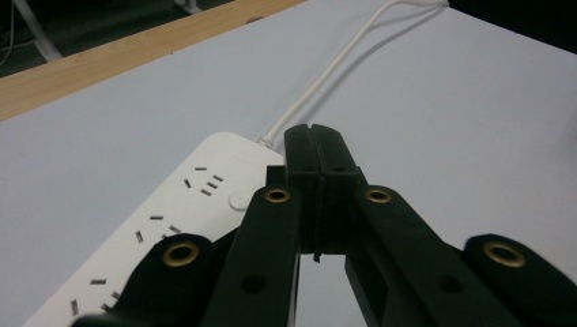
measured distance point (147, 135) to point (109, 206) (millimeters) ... 70
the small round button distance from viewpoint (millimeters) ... 182
